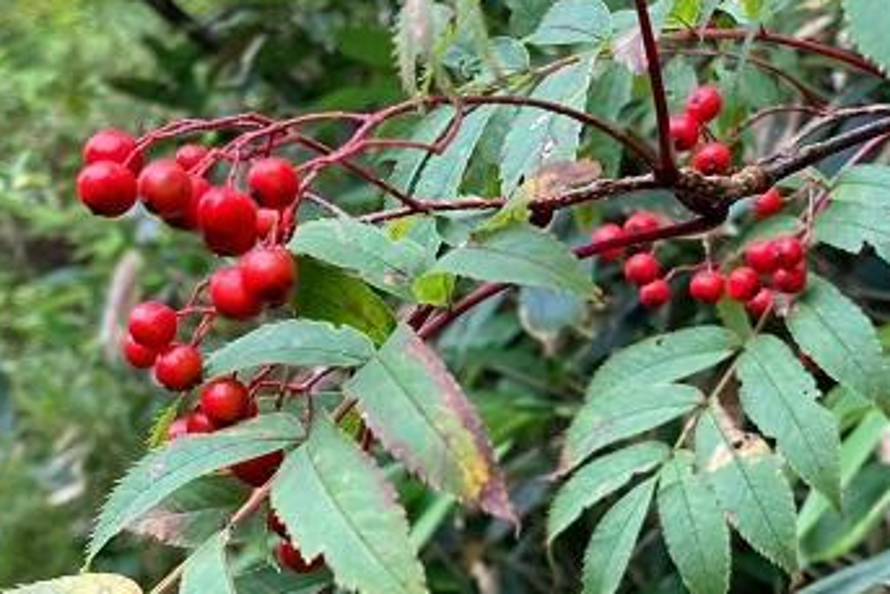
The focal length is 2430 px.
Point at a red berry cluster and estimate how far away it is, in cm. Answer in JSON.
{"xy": [224, 286], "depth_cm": 42.3}
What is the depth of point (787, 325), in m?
0.485
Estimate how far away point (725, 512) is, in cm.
47.2
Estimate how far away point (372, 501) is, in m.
0.395
